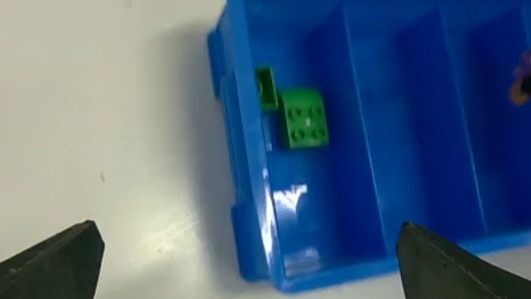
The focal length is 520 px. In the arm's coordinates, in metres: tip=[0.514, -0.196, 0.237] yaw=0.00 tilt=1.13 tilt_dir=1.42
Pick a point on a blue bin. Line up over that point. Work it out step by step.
Blue bin: pixel (412, 56)
Going straight down, the gripper lands at: (162, 271)
Offset right in the picture ~ 0.193 m
Offset up in the picture ~ 0.175 m
Picture right, in the arm's axes = (cos(yaw), sin(yaw)) = (cos(0.00), sin(0.00)) = (1.000, 0.000)
Picture up, in the arm's axes = (-sin(yaw), cos(yaw)) = (0.000, 1.000)
Move = offset right * picture right + offset up * picture up = 0.193 * (1.000, 0.000) + 0.175 * (0.000, 1.000) = (0.193, 0.175) m
Goal = tip + move = (0.514, -0.196) + (0.193, 0.175) = (0.707, -0.021) m
Distance to move = sqrt(0.193**2 + 0.175**2) = 0.261 m
Lined up already (within 0.02 m)? 0.261 >= 0.02, so no
